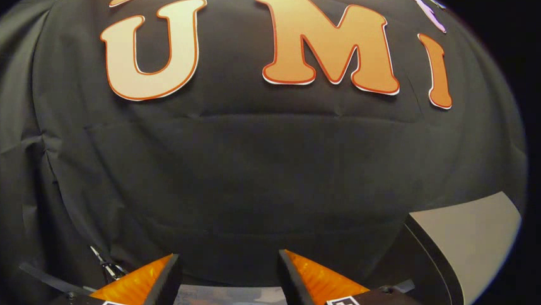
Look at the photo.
Compare the depth of point x=244, y=89 and point x=229, y=200. Which is farther?
point x=229, y=200
Can you tell how far point x=275, y=101 is from the camera? In cm, please.
46.9 centimeters
Depth of point x=161, y=146 from the viewer? In cm, please.
49.2 centimeters
For this image, determine the depth of point x=57, y=216. In cm, please.
37.3 centimeters
